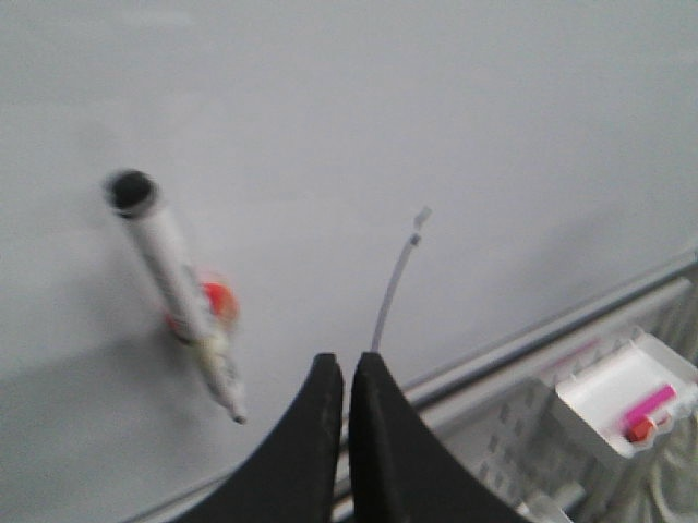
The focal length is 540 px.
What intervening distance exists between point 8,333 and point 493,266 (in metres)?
0.280

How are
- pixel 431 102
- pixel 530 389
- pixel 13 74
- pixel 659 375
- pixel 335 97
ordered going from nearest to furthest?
pixel 13 74 → pixel 335 97 → pixel 431 102 → pixel 530 389 → pixel 659 375

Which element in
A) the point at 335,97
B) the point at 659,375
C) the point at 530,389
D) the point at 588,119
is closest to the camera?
the point at 335,97

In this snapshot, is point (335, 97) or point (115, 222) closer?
point (115, 222)

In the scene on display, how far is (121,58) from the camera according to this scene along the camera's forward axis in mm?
175

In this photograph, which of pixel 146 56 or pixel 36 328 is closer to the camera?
pixel 146 56

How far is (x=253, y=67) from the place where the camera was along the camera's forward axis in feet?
0.659

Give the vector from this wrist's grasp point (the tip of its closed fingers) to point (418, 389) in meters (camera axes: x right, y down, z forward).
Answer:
(0.050, 0.075, 0.270)

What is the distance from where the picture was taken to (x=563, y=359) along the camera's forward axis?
51.6cm

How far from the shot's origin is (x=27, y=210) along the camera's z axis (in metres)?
0.180

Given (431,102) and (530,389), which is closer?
(431,102)

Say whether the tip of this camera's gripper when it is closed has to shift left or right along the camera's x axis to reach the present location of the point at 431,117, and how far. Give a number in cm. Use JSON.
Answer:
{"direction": "right", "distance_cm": 4.1}

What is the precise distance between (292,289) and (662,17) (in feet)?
0.971

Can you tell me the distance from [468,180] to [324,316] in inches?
4.42

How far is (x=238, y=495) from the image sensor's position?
0.065 metres

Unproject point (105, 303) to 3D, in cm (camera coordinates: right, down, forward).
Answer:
(-9.6, 2.5, 21.2)

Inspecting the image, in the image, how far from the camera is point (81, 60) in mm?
168

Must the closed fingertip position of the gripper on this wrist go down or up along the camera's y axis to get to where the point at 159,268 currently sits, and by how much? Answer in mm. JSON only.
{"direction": "up", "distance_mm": 23}

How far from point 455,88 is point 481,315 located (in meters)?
0.184

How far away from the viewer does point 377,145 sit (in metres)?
0.254

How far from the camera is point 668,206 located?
1.636 ft

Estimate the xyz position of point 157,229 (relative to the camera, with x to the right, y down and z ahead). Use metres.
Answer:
(-0.063, -0.003, 0.178)

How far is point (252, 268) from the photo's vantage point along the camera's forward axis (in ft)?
0.807

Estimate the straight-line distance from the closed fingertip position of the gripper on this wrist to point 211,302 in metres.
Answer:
0.121

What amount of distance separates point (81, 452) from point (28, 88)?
16.1 centimetres

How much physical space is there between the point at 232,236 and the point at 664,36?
318mm

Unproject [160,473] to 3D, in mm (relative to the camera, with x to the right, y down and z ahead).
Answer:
(-96, 119, 276)
